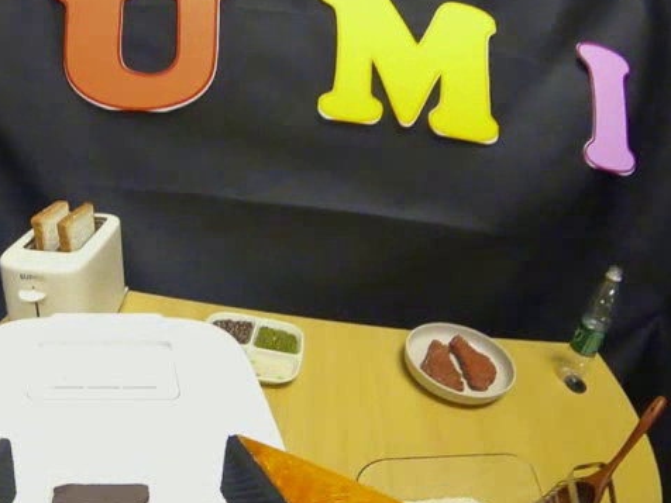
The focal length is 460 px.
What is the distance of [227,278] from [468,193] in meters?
0.490

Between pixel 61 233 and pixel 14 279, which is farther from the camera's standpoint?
pixel 61 233

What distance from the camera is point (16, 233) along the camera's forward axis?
702 millimetres

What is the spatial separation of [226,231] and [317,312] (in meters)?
0.250

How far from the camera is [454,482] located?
44.7cm

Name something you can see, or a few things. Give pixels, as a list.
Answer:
- rice cooker [106,419]

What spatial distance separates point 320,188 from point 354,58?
0.264 m

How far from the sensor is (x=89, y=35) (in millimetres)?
603

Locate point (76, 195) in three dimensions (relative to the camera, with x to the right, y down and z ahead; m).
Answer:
(-0.448, -0.118, 0.691)

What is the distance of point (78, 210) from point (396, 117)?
55.3cm

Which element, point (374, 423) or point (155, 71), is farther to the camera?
point (155, 71)

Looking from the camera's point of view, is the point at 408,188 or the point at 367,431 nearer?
the point at 367,431

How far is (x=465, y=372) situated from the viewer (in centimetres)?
65.0

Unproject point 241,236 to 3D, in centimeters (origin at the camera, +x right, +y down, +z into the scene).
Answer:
(-16.4, -3.1, 77.8)

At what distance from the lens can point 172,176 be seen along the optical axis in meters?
0.719

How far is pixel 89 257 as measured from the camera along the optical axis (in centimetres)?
48.7

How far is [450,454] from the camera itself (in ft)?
1.617

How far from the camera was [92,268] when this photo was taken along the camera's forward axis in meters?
0.491
